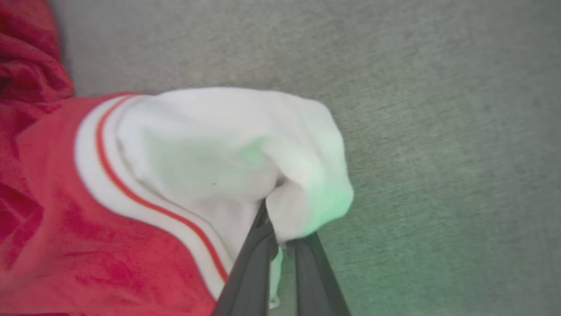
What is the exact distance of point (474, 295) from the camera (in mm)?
86

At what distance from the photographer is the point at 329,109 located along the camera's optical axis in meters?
0.095

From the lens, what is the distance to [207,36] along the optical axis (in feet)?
0.356

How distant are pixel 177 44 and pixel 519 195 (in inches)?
6.65

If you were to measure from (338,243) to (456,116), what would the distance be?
0.236 ft

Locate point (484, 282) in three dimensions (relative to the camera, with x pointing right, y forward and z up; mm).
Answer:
(84, 85, -52)

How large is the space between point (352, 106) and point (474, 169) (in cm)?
5.5

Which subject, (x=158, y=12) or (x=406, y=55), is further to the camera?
(x=158, y=12)

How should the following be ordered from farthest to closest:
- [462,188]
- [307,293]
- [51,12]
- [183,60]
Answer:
[51,12], [183,60], [462,188], [307,293]

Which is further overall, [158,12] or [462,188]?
[158,12]

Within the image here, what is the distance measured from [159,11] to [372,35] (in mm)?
111

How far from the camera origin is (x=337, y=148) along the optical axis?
0.288 feet

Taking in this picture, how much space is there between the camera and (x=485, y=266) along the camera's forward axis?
0.278 feet

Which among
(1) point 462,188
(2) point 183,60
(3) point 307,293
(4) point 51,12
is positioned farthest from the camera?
(4) point 51,12

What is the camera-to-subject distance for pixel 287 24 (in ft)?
0.328

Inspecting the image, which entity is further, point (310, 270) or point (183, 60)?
point (183, 60)

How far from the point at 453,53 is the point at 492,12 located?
0.079 feet

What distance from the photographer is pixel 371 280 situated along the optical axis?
9.4cm

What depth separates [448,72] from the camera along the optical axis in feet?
0.284

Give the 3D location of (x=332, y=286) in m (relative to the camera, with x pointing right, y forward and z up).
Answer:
(0.014, 0.056, -0.034)

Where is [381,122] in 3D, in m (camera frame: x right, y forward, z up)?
(0.043, 0.091, 0.015)

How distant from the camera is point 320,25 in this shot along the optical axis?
0.318 feet
